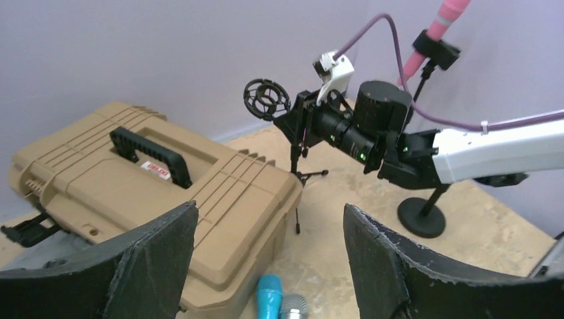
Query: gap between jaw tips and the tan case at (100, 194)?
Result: 0.366 m
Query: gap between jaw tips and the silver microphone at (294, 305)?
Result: 0.398 m
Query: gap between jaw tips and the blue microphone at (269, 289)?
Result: 0.396 m
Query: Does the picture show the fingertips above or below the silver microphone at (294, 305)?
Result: above
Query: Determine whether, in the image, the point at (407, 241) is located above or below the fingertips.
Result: below
